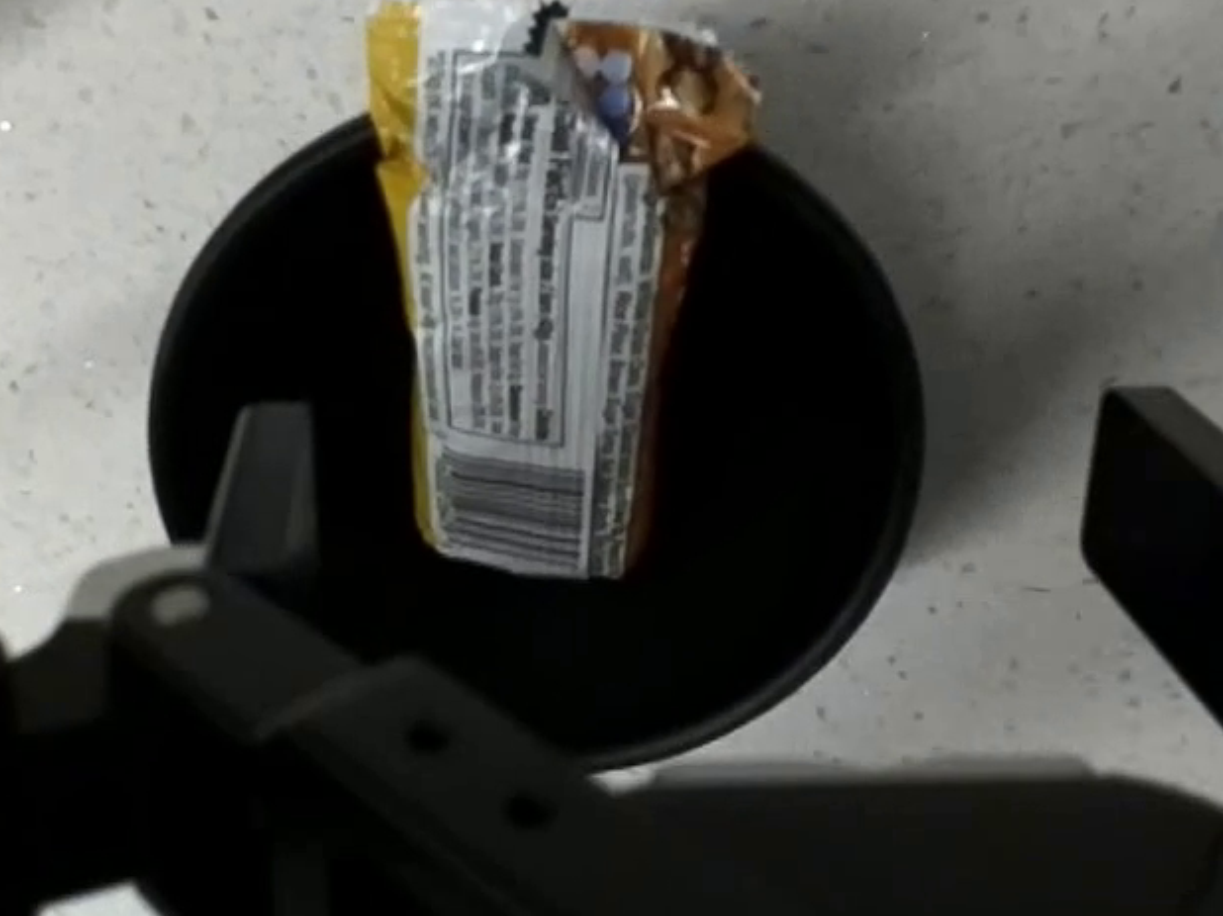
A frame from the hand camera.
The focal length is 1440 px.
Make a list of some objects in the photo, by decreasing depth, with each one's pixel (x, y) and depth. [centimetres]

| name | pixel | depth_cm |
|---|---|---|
| black bowl | [784, 481] | 23.4 |
| snack bar wrapper | [543, 171] | 19.5 |

